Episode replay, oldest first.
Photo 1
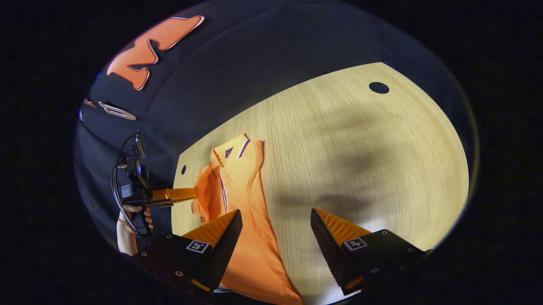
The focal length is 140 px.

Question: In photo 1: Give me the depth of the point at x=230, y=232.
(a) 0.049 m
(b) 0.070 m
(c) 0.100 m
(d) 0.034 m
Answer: c

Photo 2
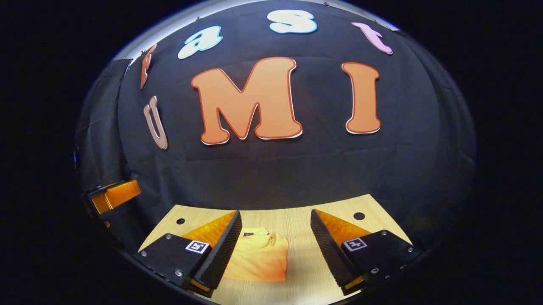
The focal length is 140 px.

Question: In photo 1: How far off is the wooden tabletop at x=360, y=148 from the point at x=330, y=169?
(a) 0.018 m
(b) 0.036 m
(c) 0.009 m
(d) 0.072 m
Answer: d

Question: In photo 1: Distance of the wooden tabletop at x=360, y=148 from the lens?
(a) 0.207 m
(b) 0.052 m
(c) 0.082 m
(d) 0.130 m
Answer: a

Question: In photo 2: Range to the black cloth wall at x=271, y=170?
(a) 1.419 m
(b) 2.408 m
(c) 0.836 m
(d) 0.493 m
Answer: d

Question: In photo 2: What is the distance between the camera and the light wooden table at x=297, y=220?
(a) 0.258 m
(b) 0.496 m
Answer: b

